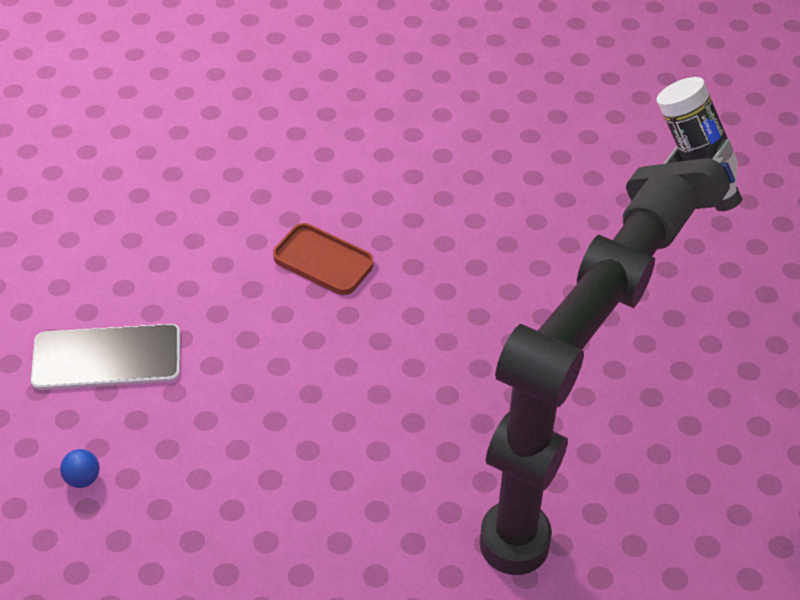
When the ball located at (79,468) and the tray located at (323,258) are compared by camera distance, the farther is the tray.
When the phone located at (106,356) and pixel (527,449) are compared by camera distance, the farther is the phone located at (106,356).
The distance between the lens and pixel (589,374) is 1.6 m.
Straight-line distance, the ball located at (79,468) to pixel (589,374): 0.6 m.
The estimated distance from pixel (724,466) to pixel (527,449) is 0.3 m.
